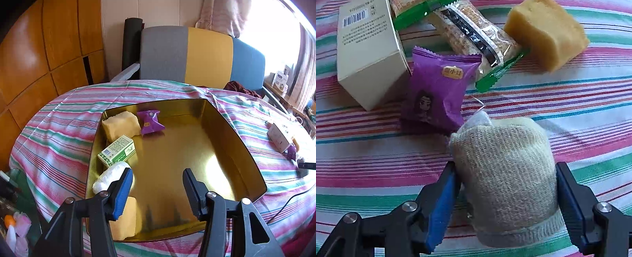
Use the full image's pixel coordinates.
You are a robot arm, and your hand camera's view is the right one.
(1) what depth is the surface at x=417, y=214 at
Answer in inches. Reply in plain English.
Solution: In this image, the depth of the surface at x=417, y=214 is roughly 3 in.
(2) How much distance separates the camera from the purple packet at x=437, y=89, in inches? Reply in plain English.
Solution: The camera's distance to the purple packet at x=437, y=89 comes out to 5 in.
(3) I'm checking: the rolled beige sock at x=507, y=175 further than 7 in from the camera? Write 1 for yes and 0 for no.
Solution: 0
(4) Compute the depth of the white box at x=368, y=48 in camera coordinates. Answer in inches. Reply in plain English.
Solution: Measured from the camera, the white box at x=368, y=48 is 5 in away.
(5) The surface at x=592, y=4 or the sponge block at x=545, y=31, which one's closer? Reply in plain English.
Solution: Of the sponge block at x=545, y=31 and the surface at x=592, y=4, the camera is closer to the sponge block at x=545, y=31.
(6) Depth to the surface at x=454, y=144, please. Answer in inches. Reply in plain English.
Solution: The z-distance from the camera to the surface at x=454, y=144 is 4 in.
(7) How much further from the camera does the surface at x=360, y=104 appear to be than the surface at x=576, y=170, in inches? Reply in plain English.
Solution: Measured from the camera, the surface at x=360, y=104 sits behind the surface at x=576, y=170 by 1 in.
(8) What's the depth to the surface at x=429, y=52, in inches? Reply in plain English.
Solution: As far as I can tell, the surface at x=429, y=52 is 6 in from the camera.
